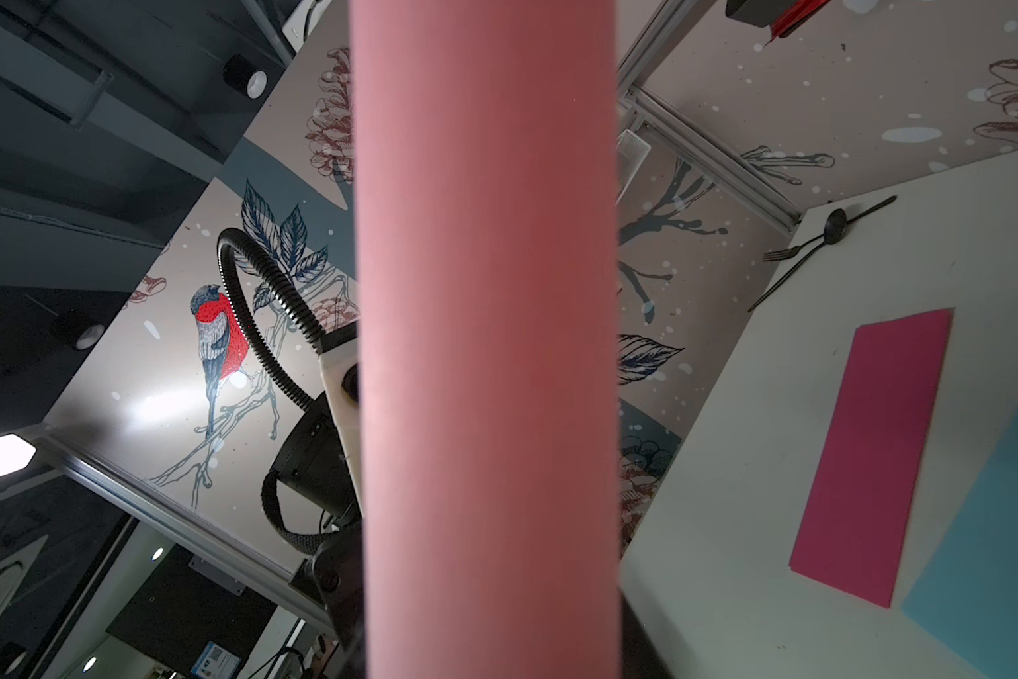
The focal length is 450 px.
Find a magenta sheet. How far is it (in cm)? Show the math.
Pixel: (846, 552)
Opposite edges: (838, 589), (897, 319)
Apparent span = √((897 − 838)² + (589 − 319)²) = 276 px
True span ≈ 29.4 cm
Distance = focal length × true span ÷ apparent span = 450 × 29.4 ÷ 276 = 47.9 cm
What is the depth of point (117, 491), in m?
0.734
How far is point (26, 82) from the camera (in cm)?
179.8
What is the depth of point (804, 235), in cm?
79.4
